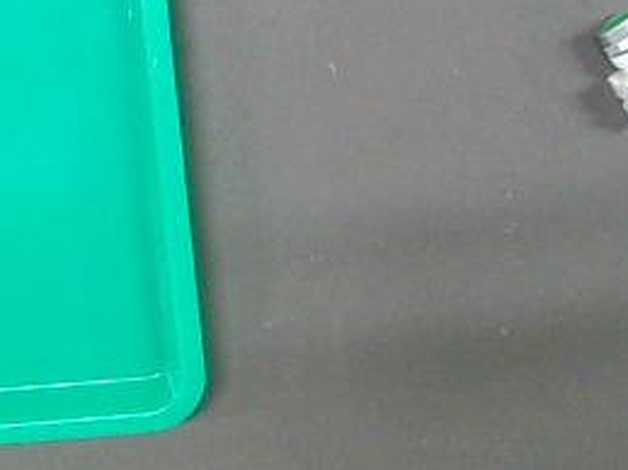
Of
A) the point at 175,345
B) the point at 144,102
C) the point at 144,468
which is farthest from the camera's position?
the point at 144,468

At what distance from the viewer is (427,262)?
588 millimetres

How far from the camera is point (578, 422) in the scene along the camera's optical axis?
623 mm

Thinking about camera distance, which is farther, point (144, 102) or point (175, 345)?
point (175, 345)

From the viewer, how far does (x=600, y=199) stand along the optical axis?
1.926 feet

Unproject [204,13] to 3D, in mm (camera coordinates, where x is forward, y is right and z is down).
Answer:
(539, -63, -127)

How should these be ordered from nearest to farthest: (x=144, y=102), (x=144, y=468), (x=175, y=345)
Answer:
(x=144, y=102)
(x=175, y=345)
(x=144, y=468)

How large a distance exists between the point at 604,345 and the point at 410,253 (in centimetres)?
14.1

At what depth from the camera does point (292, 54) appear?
549 mm

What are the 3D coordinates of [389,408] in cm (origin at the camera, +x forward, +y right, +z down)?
(61.0, 4.7, 11.2)

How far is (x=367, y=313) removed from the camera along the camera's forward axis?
593 millimetres

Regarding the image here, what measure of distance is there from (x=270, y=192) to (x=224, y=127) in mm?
48

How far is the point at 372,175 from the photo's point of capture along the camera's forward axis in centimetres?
57.1

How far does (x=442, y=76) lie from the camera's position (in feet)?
1.836

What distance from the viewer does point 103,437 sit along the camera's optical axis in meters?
0.600

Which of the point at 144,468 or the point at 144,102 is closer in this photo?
the point at 144,102

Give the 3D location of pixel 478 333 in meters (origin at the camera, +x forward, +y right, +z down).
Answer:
(0.602, 0.103, 0.062)

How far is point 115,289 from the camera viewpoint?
1.884ft

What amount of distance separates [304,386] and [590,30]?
0.904 ft

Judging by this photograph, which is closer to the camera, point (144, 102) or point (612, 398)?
point (144, 102)

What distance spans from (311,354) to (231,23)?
8.29 inches

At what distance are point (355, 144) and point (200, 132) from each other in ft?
0.303

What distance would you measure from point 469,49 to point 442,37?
0.68 inches
